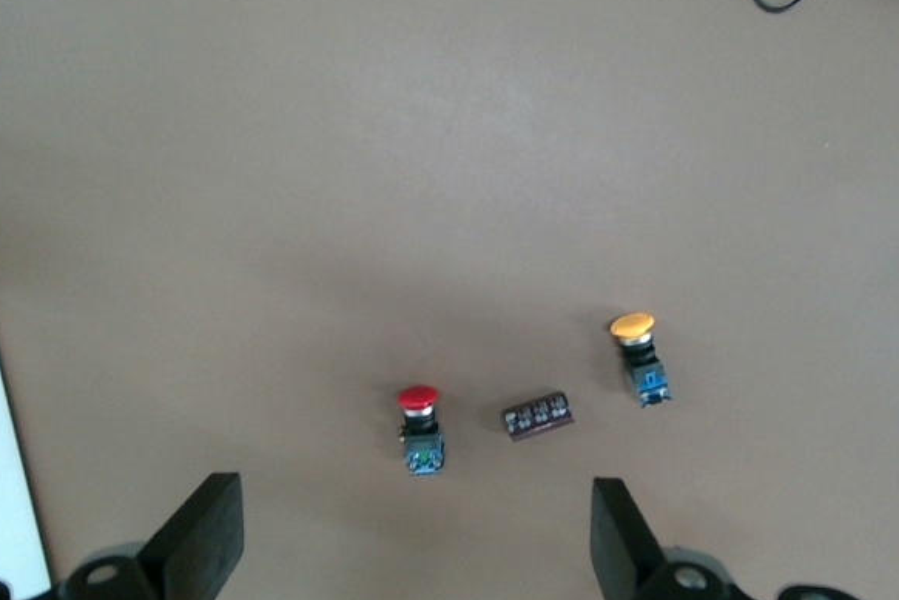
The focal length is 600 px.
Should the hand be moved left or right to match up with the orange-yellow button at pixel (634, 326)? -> right
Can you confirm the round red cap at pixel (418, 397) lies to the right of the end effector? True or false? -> false
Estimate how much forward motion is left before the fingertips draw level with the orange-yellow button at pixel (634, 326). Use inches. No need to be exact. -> ~15 in
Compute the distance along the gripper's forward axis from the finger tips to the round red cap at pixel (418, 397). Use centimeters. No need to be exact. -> ~39 cm
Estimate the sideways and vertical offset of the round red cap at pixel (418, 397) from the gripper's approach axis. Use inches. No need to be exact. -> left by 1 in / down by 4 in
